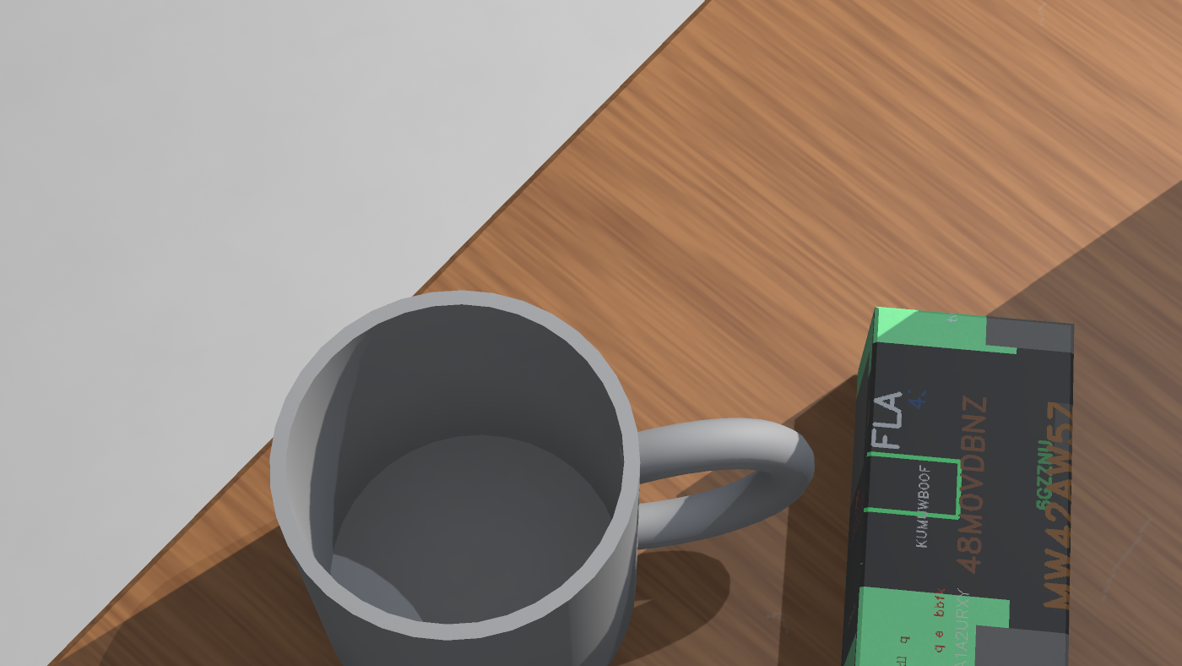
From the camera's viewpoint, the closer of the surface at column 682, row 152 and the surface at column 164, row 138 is the surface at column 682, row 152.
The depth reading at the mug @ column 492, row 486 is four hundred ninety-five millimetres.
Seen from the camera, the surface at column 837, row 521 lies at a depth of four hundred ninety-six millimetres.
